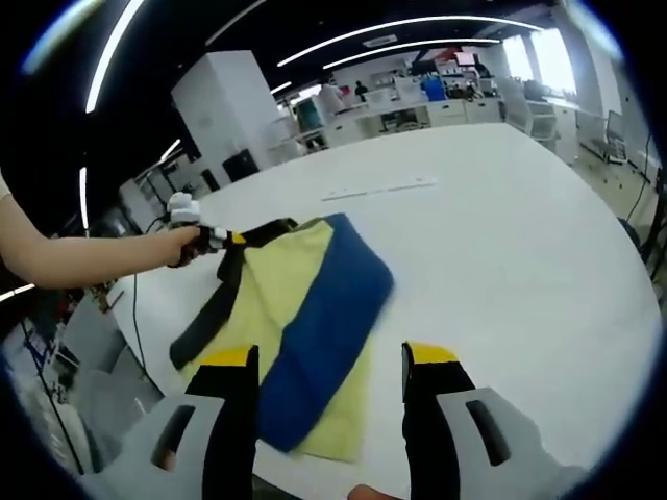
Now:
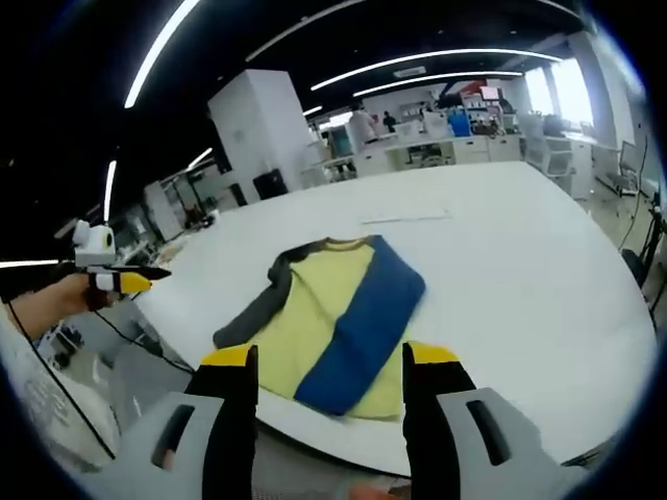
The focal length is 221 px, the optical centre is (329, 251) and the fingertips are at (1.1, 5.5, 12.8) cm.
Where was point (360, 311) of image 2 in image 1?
[313, 316]
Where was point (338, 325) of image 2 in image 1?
[285, 335]
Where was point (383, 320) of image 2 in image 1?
[340, 327]
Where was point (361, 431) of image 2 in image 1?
[312, 469]
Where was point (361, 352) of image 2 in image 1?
[312, 371]
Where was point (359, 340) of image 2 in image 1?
[310, 355]
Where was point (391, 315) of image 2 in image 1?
[350, 320]
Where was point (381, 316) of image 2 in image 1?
[339, 321]
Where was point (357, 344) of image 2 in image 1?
[309, 360]
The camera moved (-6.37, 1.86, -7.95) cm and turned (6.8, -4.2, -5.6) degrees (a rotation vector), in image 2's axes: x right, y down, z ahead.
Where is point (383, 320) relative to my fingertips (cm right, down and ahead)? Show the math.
In image 1: (340, 327)
Lens distortion: small
Without the rotation = (340, 327) rotated by (-6.8, 4.2, 5.6) degrees = (348, 360)
Parallax in y = 360 − 320 = 40 px
Pixels from centre = 360 − 251 = 109 px
Depth = (focal length × move down − pixels from centre × move ahead) / parallax = (221 × 1.86 − 109 × (-7.95)) / 40 = (411.06 − (-866.55)) / 40 = 1277.61 / 40 = 31.9 cm
Right of the camera ≈ 8.2 cm
Down from the camera ≈ 10.6 cm
From the fingertips = (right, down, depth) − fingertips = (8.2, 10.6, 31.9) − (1.1, 5.5, 12.8) = (7.1, 5.1, 19.1) cm
Is that point where the fingertips would close? no
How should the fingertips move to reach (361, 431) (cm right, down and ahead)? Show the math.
In image 1: (312, 469)
Lens distortion: too large to triangulate
Depth by eye ≈ 18.6 cm
Right of the camera ≈ 3.6 cm
Down from the camera ≈ 20.5 cm
From the fingertips = (right, down, depth) − fingertips = (3.6, 20.5, 18.6) − (1.1, 5.5, 12.8) = (2.5, 15.0, 5.8) cm
Is that point where the fingertips would close? no
